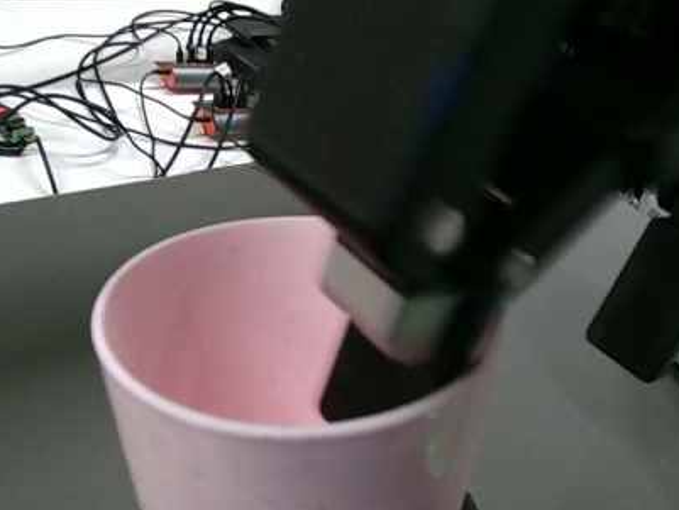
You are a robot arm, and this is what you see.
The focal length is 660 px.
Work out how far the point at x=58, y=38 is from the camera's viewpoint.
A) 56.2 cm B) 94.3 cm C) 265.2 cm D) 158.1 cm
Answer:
B) 94.3 cm
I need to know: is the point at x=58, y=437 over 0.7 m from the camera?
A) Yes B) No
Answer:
B) No
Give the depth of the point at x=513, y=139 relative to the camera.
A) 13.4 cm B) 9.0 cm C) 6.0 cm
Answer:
B) 9.0 cm
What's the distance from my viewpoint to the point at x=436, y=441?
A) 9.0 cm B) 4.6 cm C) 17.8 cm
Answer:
A) 9.0 cm
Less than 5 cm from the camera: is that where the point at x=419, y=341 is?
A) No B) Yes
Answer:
A) No
